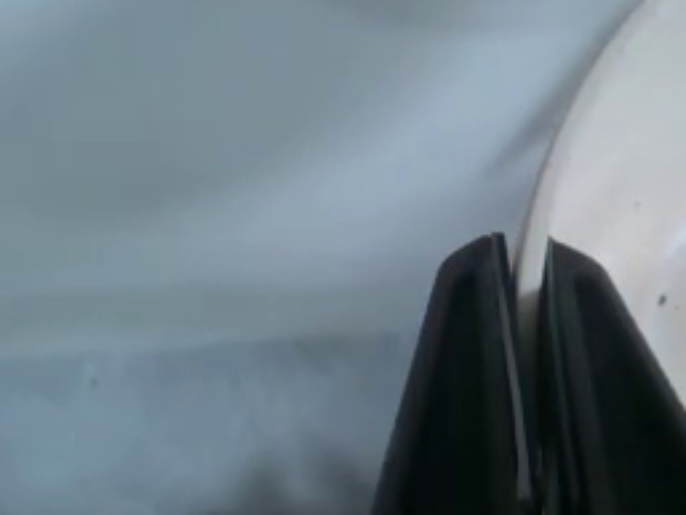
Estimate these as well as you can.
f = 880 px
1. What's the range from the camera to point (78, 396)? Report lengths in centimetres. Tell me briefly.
From where the picture was taken, point (78, 396) is about 82.1 cm away.
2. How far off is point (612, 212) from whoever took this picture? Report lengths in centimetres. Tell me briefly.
The estimated depth of point (612, 212) from the camera is 15.0 cm.
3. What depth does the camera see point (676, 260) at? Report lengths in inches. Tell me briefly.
From the lens, point (676, 260) is about 6.5 in away.
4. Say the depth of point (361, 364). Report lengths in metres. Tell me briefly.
The distance between the lens and point (361, 364) is 0.878 m.
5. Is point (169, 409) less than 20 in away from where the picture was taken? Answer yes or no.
no
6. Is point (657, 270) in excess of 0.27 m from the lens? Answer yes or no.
no
